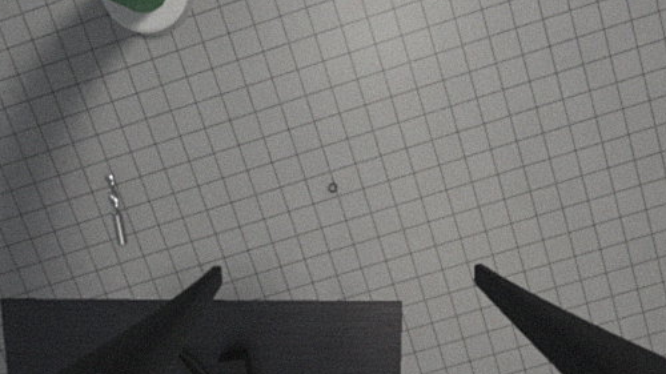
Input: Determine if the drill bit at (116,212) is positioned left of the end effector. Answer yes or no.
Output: yes
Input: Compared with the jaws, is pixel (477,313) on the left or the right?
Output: Easy: right.
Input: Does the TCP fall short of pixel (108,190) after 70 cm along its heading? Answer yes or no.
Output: no
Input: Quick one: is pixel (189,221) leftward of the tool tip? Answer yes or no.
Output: yes
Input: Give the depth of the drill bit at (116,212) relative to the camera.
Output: I'd estimate 44.8 cm.
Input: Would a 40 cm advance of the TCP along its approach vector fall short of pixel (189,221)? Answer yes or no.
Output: no
